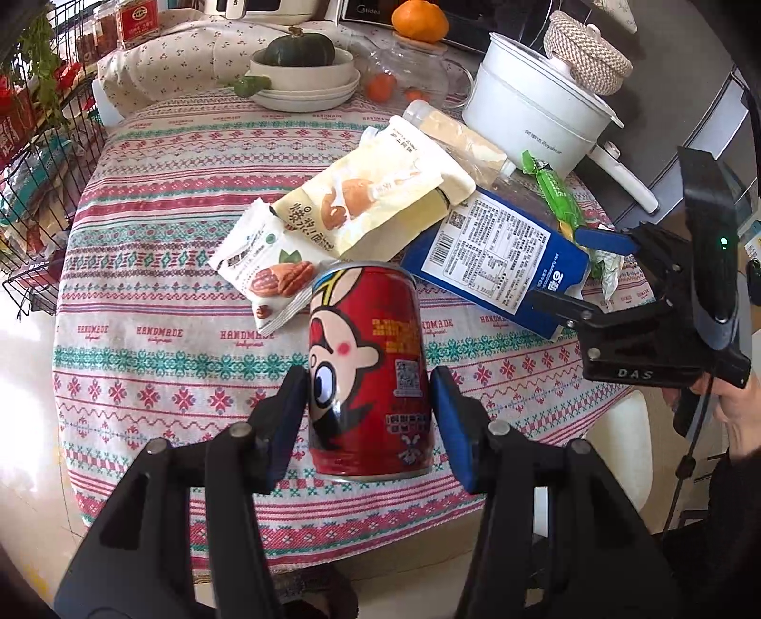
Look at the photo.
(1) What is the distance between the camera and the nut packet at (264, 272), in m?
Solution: 0.174 m.
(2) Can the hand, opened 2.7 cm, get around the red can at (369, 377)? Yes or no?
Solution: No.
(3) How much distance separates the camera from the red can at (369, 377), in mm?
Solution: 97 mm.
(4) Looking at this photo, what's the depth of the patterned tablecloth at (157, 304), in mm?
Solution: 182 mm.
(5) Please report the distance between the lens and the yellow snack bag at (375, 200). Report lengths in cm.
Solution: 20.7 cm.
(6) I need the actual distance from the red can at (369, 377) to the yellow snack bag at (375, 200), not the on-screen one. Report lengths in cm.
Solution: 14.9 cm.
